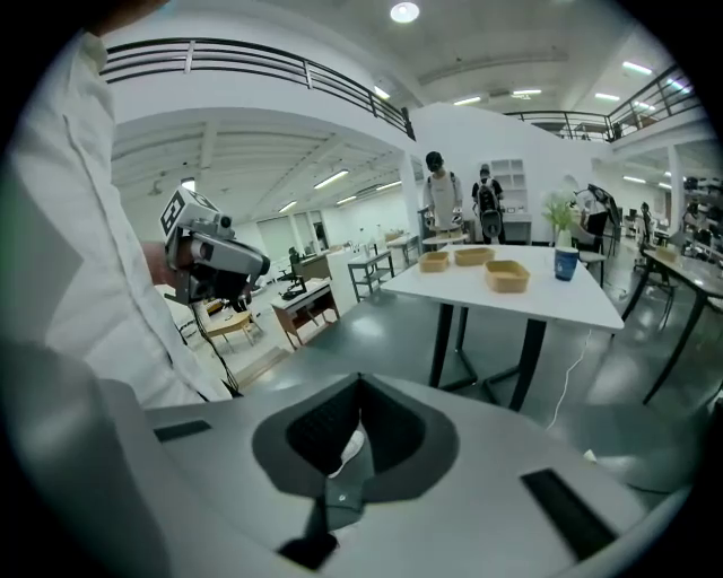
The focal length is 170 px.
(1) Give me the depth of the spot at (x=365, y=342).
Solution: 1.55 m
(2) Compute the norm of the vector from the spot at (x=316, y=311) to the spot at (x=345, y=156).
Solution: 3.46 m
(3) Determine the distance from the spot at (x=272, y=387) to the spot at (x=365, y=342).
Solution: 0.90 m
